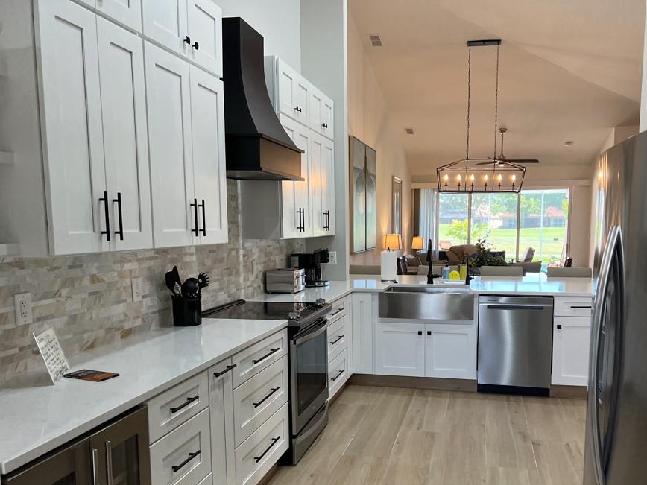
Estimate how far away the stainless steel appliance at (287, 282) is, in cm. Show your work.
Endpoints: (264, 281), (305, 281)
Physical size ≈ 32.0 cm
Size in the image = 305 − 264 = 41 px
Focal length ≈ 540 px
Distance from the camera = focal length × physical size / size in the image = 540 × 32.0 / 41 = 421.5 cm
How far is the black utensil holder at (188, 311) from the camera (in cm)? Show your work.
Endpoints: (186, 296), (186, 326)
Physical size ≈ 16.0 cm
Size in the image = 326 − 296 = 30 px
Distance from the camera = focal length × physical size / size in the image = 540 × 16.0 / 30 = 288.0 cm
